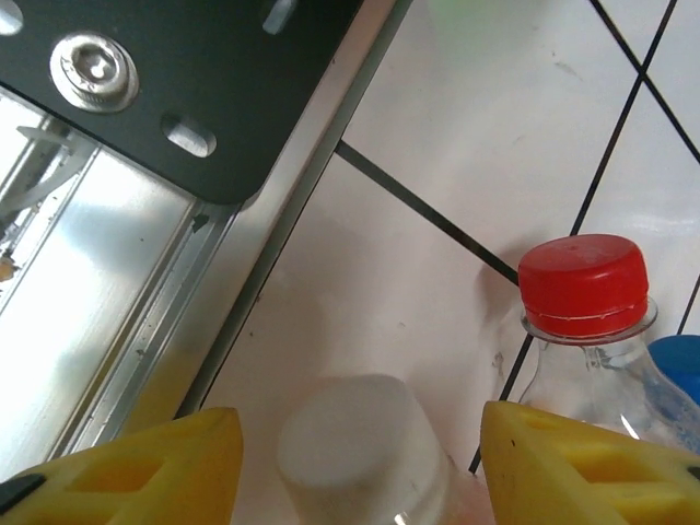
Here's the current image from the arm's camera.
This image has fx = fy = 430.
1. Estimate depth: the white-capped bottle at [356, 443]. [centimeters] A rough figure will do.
around 11 centimeters
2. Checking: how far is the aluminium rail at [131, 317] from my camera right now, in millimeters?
around 92 millimeters
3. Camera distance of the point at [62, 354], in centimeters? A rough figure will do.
around 9 centimeters
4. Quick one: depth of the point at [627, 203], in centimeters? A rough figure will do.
around 17 centimeters
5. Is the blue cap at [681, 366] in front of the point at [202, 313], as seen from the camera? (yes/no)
no
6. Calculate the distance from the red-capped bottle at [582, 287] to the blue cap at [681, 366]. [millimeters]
around 93 millimeters
